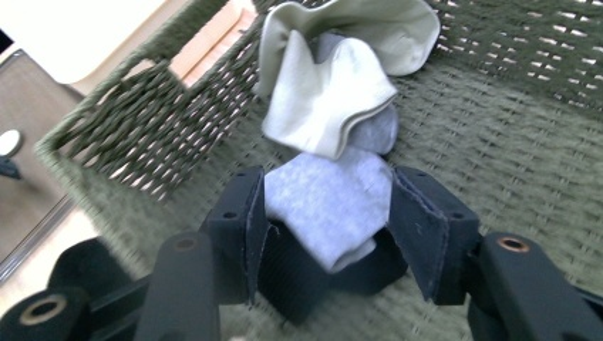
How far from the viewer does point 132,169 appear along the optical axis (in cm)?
22.3

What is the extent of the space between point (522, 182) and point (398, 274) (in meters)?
0.11

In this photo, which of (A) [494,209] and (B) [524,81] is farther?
(B) [524,81]

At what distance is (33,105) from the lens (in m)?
0.38

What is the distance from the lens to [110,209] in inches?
6.10

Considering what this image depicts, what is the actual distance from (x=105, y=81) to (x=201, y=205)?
118 mm

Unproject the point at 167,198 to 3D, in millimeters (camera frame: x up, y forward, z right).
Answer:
(-24, 264, -114)

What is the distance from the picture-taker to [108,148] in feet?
0.65

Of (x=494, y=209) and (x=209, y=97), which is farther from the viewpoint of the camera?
(x=209, y=97)

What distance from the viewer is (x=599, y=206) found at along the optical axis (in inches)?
7.58

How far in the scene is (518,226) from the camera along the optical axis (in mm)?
199

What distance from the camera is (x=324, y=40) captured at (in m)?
0.25

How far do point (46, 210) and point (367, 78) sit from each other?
0.33m

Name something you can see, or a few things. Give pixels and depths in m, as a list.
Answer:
- grey sock [327,203]: 0.190 m
- crumpled cream sock [334,78]: 0.225 m

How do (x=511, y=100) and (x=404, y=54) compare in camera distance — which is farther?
(x=404, y=54)

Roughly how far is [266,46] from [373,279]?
172 millimetres

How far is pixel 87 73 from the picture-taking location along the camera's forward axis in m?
0.26

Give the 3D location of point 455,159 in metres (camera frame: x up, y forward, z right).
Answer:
(0.008, 0.225, 0.114)
